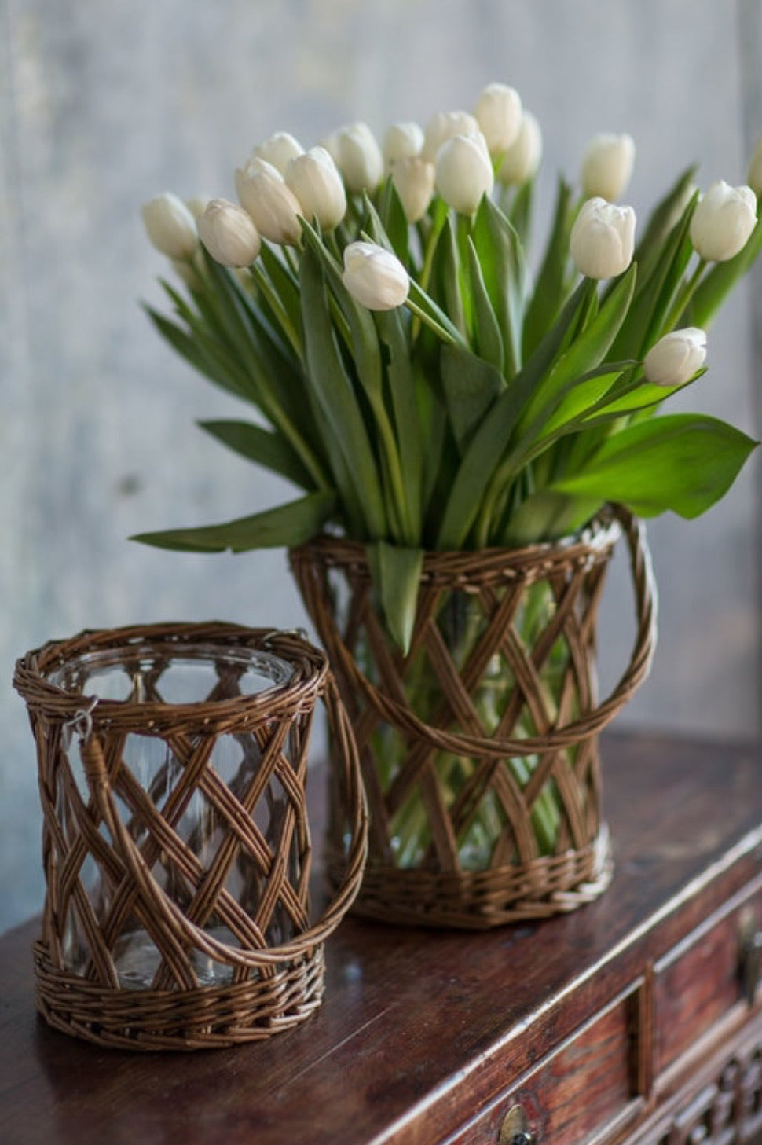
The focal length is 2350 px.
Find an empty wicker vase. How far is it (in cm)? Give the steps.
Pixel: (183, 834)
Opposite edges: (183, 628), (183, 1047)
Size in pixels = 1047 − 628 = 419 px
Real size ≈ 22.9 cm
Distance from the camera = focal length × real size / size in pixels = 2350 × 22.9 / 419 = 128.4 cm
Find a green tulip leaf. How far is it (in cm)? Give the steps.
Pixel: (503, 427)
Opposite edges: (438, 546), (584, 278)
Size in pixels = √((584 − 438)² + (546 − 278)²) = 305 px
Real size ≈ 17.5 cm
Distance from the camera = focal length × real size / size in pixels = 2350 × 17.5 / 305 = 134.8 cm
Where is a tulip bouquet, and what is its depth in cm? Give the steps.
Pixel: (451, 335)
Opposite edges: (158, 326), (702, 350)
Size in pixels = √((702 − 158)² + (350 − 326)²) = 545 px
Real size ≈ 31.7 cm
Distance from the camera = focal length × real size / size in pixels = 2350 × 31.7 / 545 = 136.7 cm
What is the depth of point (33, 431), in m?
1.579
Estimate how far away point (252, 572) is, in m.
1.834
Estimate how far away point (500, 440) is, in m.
1.344
